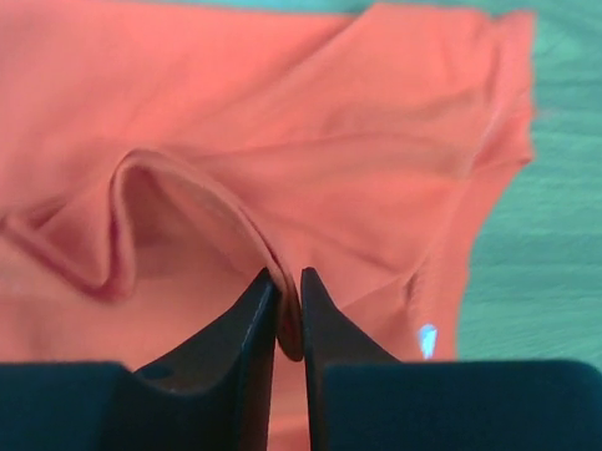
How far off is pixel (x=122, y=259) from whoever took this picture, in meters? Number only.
0.156
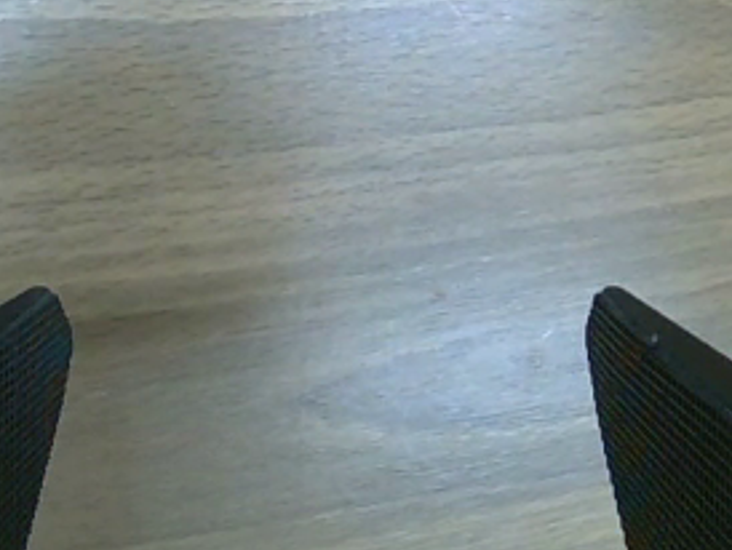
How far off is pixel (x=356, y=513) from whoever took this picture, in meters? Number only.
0.229
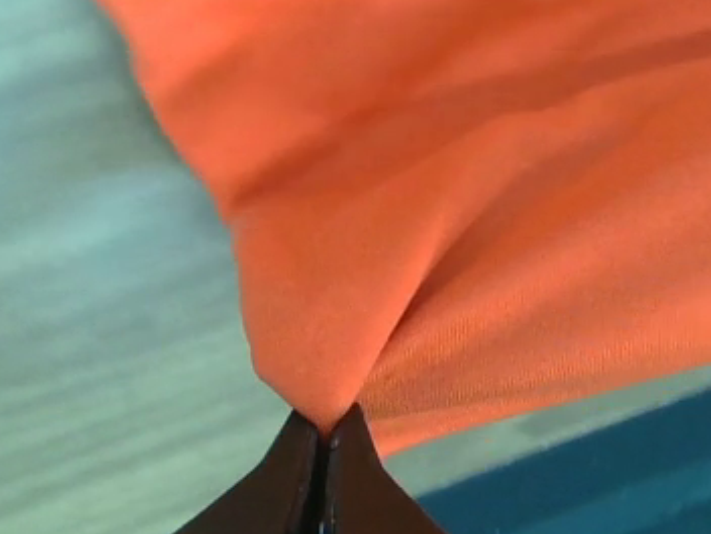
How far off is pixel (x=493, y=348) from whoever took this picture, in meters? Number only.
0.151
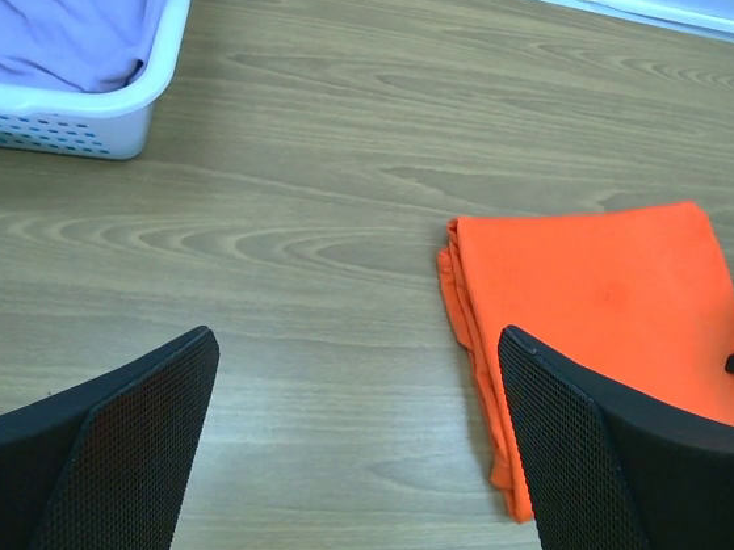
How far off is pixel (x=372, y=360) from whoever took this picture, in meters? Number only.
0.346
